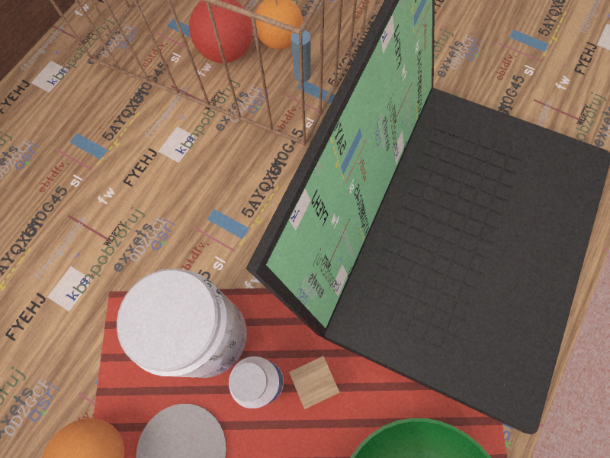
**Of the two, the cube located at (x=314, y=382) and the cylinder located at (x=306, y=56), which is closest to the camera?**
The cube is the nearer one.

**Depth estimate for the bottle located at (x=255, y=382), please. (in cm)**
Estimated at 36.1 cm.

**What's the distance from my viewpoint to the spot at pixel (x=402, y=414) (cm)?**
Roughly 45.6 cm from the viewpoint.

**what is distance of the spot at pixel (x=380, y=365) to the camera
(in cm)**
It's roughly 46.6 cm from the lens.

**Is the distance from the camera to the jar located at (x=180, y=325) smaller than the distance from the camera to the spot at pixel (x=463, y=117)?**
yes

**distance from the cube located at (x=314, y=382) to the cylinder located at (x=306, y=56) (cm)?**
I get 38.0 cm.

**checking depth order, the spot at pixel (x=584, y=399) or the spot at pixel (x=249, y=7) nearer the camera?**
The spot at pixel (x=249, y=7) is closer to the camera.

